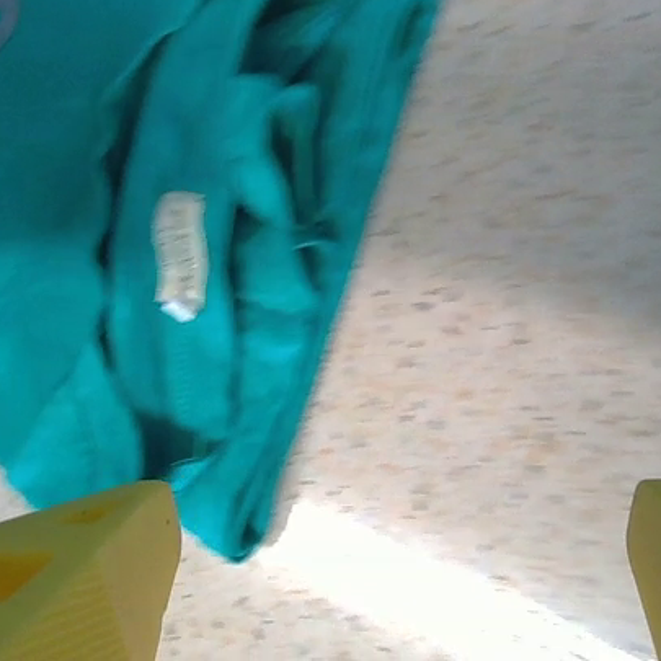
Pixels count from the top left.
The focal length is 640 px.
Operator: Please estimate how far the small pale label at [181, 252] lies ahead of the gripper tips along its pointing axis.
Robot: Still 4.7 in.
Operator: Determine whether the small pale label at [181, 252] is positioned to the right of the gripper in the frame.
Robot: no
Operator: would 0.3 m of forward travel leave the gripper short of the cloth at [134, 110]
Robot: no
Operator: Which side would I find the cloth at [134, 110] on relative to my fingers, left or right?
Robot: It's left for the cloth at [134, 110].
